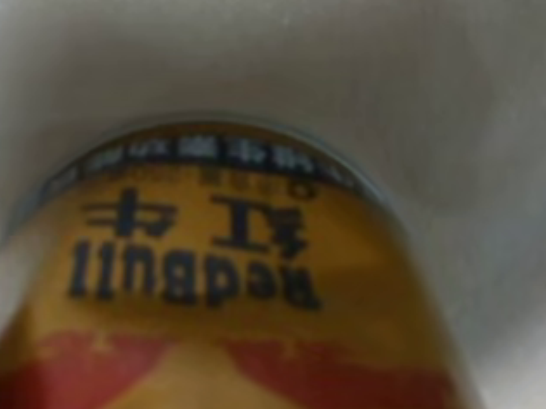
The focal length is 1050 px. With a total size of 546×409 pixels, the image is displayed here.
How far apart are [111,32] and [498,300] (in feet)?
0.236

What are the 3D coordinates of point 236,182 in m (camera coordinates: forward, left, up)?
(0.123, 0.004, 0.003)

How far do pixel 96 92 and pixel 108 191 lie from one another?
0.087 ft

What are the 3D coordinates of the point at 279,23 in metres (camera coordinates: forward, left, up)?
(0.143, -0.001, 0.025)

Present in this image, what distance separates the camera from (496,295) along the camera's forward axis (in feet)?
0.537

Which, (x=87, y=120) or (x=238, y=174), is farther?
(x=87, y=120)

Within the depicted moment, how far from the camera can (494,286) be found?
163mm

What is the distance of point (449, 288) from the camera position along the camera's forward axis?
162 mm

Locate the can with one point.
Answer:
[214,366]

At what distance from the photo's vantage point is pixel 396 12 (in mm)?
144

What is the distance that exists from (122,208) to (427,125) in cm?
5.3

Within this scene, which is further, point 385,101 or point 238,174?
point 385,101

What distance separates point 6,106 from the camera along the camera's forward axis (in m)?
0.146

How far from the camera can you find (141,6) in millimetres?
141

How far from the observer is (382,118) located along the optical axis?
0.492 feet

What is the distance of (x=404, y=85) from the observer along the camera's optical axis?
0.148 m

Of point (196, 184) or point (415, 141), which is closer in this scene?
point (196, 184)
